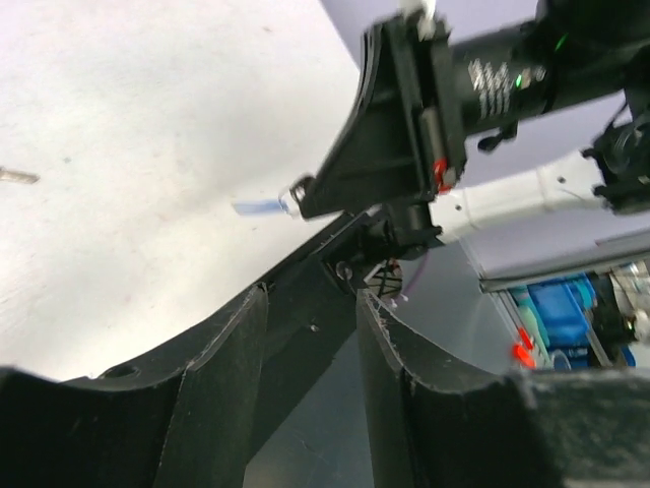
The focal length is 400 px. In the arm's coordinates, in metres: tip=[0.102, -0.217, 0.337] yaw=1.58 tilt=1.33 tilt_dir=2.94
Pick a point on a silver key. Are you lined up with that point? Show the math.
Silver key: pixel (23, 180)
Spot straight below the gripper: (105, 355)
Error right in the image ~ -0.101 m
Error up in the image ~ 0.154 m
Image right, in the arm's axes = (cos(yaw), sin(yaw)) = (cos(1.58), sin(1.58)) = (-0.009, 1.000)
Image up, in the arm's axes = (-sin(yaw), cos(yaw)) = (-1.000, -0.009)
Move = error right * image right + error up * image up = -0.101 * (-0.009, 1.000) + 0.154 * (-1.000, -0.009) = (-0.153, -0.102) m
Target = tip + move = (0.102, -0.217) + (-0.153, -0.102) = (-0.051, -0.319) m
Distance to move = sqrt((-0.153)**2 + (-0.102)**2) = 0.184 m
Lined up (within 0.02 m)? 0.184 >= 0.02, so no
